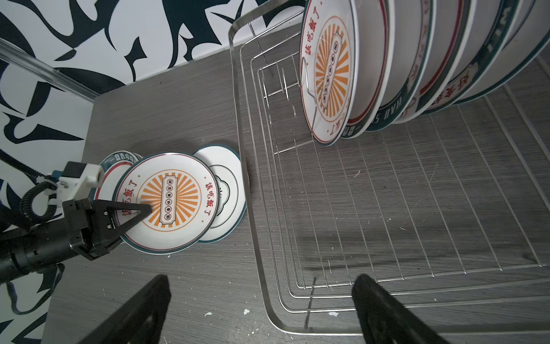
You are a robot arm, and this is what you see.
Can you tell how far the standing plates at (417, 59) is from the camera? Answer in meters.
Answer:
That's 0.17 meters.
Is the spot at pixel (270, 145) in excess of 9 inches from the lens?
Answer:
yes
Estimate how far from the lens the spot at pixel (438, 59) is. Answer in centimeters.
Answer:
Roughly 17 centimeters.
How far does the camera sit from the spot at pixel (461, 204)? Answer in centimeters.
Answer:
Approximately 24 centimeters.
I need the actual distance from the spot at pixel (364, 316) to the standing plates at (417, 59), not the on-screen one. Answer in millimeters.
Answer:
That's roughly 201 millimeters.
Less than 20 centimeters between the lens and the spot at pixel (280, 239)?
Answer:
no
